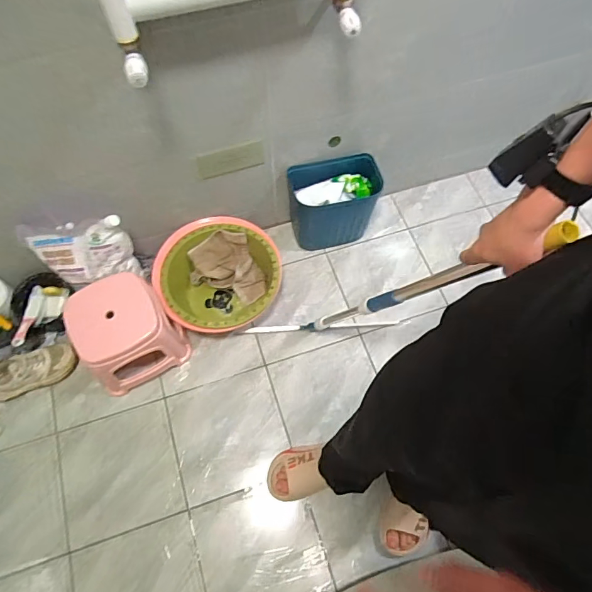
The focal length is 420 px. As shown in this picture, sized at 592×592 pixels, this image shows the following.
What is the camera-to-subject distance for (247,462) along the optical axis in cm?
113.3

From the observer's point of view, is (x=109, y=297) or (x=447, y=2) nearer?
(x=447, y=2)

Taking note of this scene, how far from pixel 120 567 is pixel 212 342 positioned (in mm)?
594

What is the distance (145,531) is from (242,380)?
436 millimetres

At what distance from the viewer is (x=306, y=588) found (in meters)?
1.019

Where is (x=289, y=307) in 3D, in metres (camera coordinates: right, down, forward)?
(-0.020, 0.036, 1.301)

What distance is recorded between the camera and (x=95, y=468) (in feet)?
3.655

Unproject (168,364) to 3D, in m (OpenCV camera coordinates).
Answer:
(-0.355, 0.190, 1.184)

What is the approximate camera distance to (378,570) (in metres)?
1.019

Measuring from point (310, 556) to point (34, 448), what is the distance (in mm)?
769

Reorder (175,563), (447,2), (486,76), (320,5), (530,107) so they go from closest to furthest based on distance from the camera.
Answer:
(320,5) < (447,2) < (175,563) < (486,76) < (530,107)

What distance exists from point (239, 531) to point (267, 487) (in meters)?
0.122

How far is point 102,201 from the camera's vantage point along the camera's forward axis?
1069 millimetres

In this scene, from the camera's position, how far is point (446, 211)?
1.456 meters

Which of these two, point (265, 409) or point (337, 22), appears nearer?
point (337, 22)

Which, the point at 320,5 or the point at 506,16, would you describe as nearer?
the point at 320,5

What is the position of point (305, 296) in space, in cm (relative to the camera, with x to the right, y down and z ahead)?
(2.8, 0.1, 132.7)

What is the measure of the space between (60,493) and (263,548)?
535 mm

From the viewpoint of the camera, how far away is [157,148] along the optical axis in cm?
102.1

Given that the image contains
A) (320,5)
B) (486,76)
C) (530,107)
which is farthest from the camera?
(530,107)

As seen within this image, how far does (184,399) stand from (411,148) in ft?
3.302

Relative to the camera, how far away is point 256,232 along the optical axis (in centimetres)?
125.5

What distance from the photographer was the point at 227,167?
1101mm
